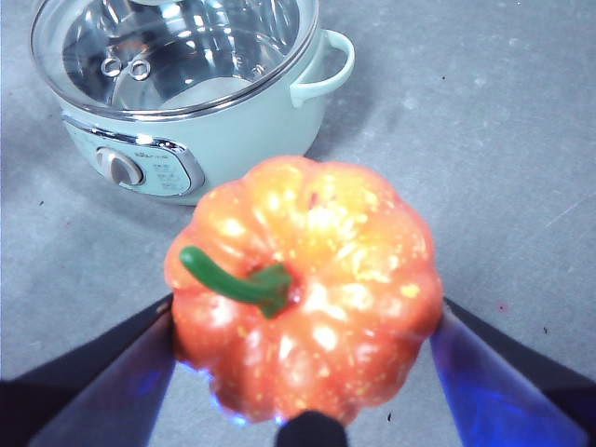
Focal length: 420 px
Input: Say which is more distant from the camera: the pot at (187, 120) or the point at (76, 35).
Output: the point at (76, 35)
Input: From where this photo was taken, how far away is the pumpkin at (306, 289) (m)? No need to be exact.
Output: approx. 0.10 m
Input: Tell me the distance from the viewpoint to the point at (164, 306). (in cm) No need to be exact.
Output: approx. 10 cm
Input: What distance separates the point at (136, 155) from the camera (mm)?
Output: approx. 327 mm
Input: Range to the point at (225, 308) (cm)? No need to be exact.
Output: approx. 10 cm
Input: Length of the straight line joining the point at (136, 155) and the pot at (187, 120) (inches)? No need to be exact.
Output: approx. 2 in
